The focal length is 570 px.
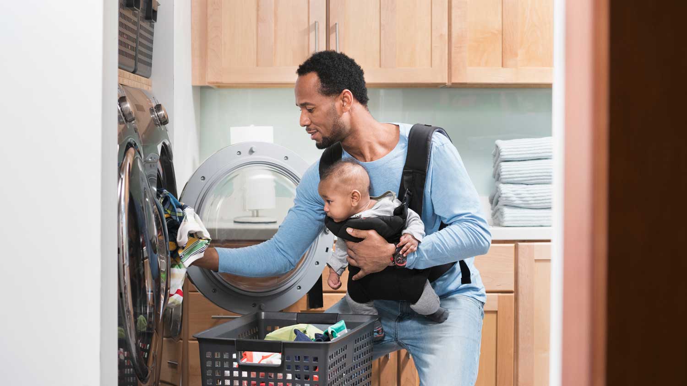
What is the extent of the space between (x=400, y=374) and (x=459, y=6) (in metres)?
1.56

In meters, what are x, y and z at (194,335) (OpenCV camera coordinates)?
(-0.34, 0.33, 1.30)

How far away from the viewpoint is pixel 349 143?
1.83 meters

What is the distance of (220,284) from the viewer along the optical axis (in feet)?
6.66

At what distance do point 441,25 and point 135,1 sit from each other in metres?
1.26

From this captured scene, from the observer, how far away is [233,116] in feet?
9.25

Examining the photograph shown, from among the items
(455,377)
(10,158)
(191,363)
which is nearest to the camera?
(10,158)

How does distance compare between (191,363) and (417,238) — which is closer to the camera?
(417,238)

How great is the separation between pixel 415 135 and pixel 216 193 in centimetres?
83

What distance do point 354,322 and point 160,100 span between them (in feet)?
4.17

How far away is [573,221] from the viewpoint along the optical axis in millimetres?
482

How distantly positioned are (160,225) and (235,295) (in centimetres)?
76

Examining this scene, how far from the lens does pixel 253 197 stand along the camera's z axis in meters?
2.17

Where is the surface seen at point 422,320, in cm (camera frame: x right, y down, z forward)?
(23, 37, 164)

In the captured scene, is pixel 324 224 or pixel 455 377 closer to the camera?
pixel 455 377

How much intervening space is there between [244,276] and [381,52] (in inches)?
44.3

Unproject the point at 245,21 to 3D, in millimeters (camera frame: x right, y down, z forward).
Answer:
(-421, -739, 2441)

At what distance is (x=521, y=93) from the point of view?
286 centimetres

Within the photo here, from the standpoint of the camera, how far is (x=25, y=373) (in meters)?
0.73

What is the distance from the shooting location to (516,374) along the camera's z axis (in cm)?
231

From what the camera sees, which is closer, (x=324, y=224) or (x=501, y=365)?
(x=324, y=224)

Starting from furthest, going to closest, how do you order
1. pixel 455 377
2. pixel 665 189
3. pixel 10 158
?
pixel 455 377
pixel 10 158
pixel 665 189

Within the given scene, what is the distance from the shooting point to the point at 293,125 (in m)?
2.84
